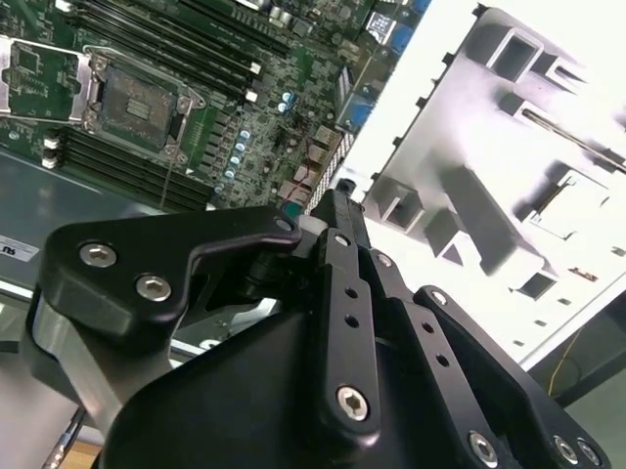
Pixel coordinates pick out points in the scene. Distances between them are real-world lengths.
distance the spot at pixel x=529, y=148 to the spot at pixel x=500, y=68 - 3.4 in
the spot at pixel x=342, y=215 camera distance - 5.6 in
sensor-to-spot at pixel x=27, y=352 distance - 3.1 in
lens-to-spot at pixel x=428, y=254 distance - 16.7 in
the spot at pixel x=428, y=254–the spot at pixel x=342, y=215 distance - 12.0 in
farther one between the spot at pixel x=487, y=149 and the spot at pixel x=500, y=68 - the spot at pixel x=487, y=149
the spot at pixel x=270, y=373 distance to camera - 2.8 in
